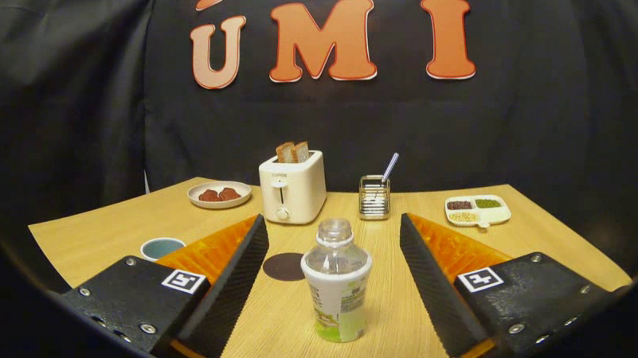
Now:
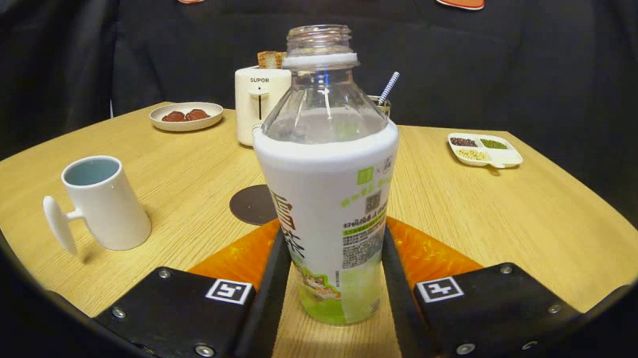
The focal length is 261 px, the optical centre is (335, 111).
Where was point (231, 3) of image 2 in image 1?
[248, 91]
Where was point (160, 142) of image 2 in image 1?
[200, 218]
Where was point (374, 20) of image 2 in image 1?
[375, 103]
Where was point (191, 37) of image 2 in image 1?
[216, 119]
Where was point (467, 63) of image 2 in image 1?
[464, 129]
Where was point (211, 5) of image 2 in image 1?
[230, 92]
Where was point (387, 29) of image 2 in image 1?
[387, 109]
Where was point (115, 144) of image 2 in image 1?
[160, 217]
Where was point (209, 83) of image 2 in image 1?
[234, 159]
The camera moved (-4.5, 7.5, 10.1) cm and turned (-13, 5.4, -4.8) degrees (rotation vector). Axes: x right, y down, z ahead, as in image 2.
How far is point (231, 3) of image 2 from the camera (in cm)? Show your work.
Match in image 1: (248, 91)
Lens distortion: too large to triangulate
Depth ≈ 67.0 cm
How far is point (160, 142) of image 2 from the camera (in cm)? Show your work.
Match in image 1: (200, 218)
Lens distortion: too large to triangulate
Depth ≈ 43.5 cm
